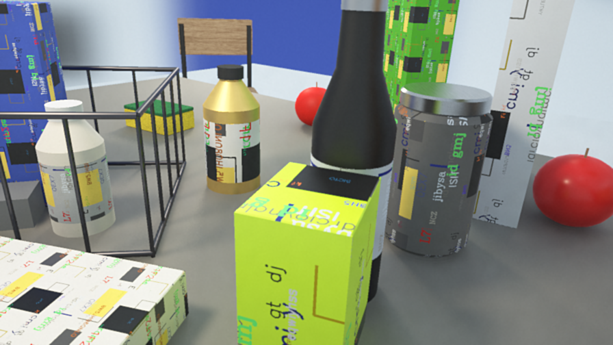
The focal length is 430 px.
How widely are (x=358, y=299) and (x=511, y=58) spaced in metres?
0.29

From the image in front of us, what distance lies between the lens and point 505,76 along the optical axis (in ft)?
1.36

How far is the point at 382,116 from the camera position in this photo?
0.924 ft

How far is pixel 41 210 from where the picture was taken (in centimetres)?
44.7

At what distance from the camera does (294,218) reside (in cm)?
21.5

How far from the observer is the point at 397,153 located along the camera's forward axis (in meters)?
0.38

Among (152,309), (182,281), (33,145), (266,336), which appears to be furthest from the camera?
(33,145)

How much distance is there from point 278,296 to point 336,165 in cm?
9.8

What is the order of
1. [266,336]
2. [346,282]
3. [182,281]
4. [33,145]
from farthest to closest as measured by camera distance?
[33,145], [182,281], [266,336], [346,282]

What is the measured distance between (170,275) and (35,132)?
0.25m

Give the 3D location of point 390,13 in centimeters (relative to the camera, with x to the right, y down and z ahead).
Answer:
(11.2, -21.3, 57.2)

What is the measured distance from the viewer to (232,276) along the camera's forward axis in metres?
0.36

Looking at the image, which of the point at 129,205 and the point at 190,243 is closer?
the point at 190,243

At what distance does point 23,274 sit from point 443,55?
18.58 inches

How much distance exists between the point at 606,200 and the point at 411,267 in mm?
215

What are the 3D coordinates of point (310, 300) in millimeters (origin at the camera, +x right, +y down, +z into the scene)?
(2, 67, 224)

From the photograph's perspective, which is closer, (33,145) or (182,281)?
(182,281)

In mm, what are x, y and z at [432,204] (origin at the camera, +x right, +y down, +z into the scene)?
(110, 28, 373)

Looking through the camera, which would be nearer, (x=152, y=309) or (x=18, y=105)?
(x=152, y=309)

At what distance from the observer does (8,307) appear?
26.0 cm

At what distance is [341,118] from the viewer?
279 mm

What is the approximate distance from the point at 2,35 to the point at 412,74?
0.43 meters

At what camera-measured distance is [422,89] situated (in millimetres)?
376
